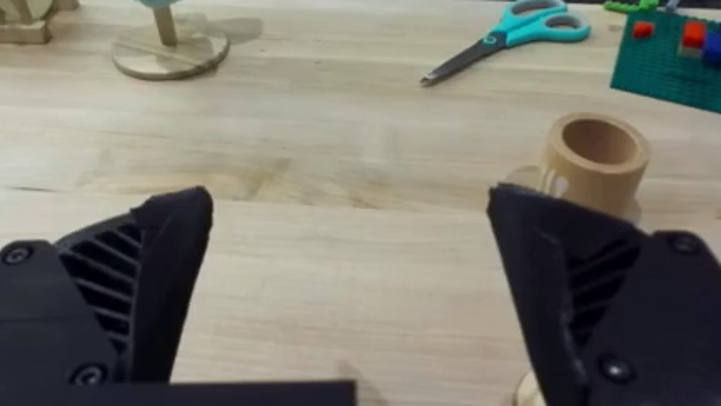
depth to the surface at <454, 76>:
51.8 centimetres
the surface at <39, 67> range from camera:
51.6 centimetres
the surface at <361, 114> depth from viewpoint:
47.6 centimetres
